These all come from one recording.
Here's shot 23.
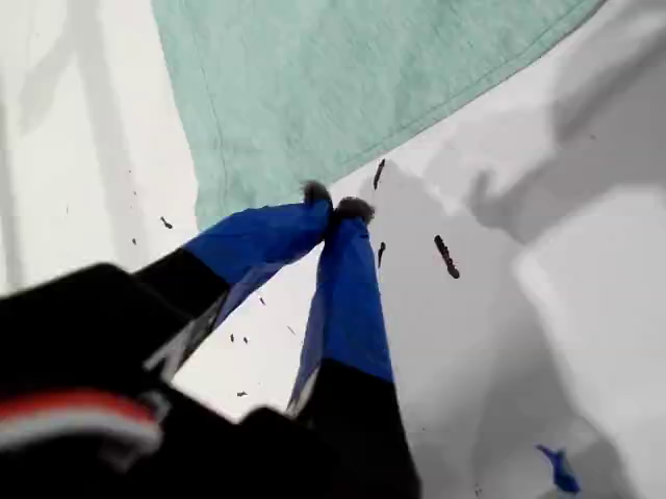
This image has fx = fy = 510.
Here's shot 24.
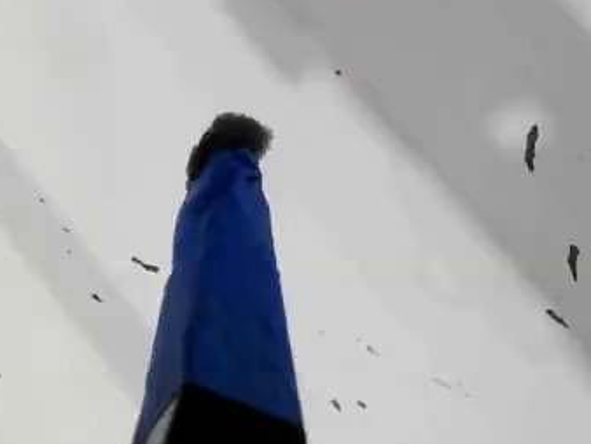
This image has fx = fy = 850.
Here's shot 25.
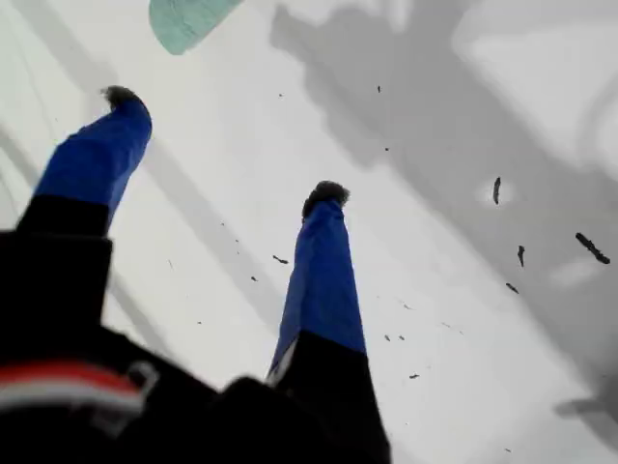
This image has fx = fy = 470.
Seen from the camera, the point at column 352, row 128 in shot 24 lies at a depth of 8.2 inches.
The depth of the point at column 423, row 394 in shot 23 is 6.7 inches.
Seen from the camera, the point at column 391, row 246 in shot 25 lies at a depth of 8.7 inches.
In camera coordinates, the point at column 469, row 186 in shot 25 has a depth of 7.3 inches.
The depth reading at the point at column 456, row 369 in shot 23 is 6.3 inches.
